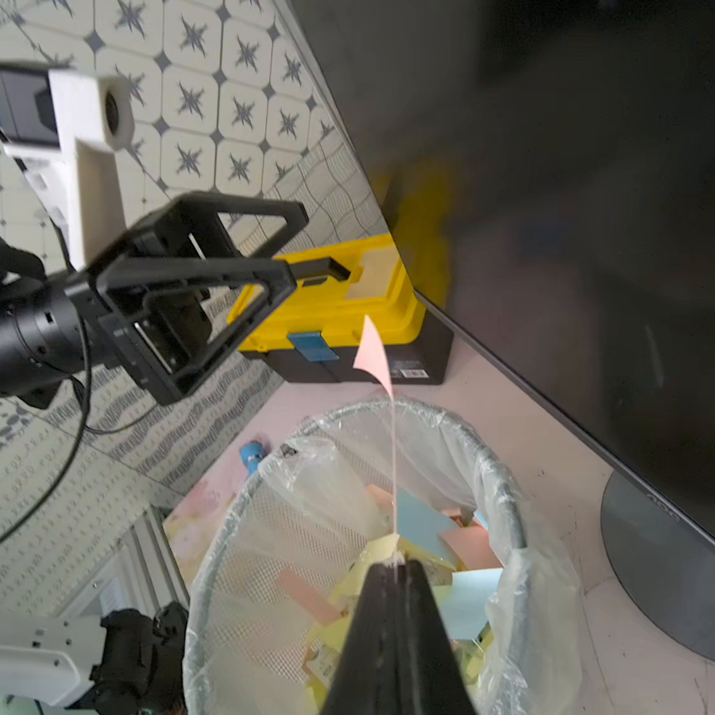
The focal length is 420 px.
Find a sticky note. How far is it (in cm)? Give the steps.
Location: (461, 598)
Opposite edges: (466, 571), (472, 639)
Size in the image = √((472 - 466)² + (639 - 571)²) = 68 px
True size ≈ 5.3 cm
Depth = focal length · true size / size in the image = 420 · 5.3 / 68 = 32.7 cm
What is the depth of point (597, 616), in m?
0.415
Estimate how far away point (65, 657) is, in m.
0.431
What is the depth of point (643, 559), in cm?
41.9
